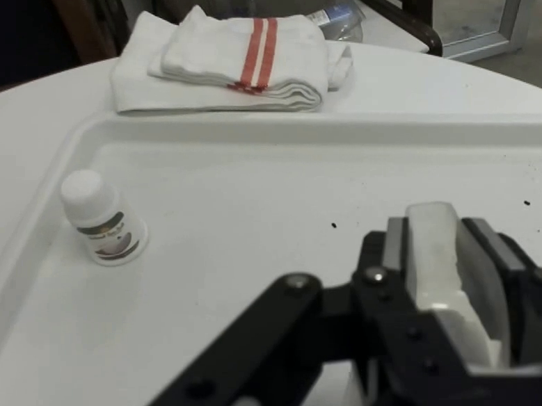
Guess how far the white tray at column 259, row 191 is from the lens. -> 42.1cm
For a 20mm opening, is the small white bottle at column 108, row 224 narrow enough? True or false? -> false
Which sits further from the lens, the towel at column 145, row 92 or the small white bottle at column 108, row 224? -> the towel
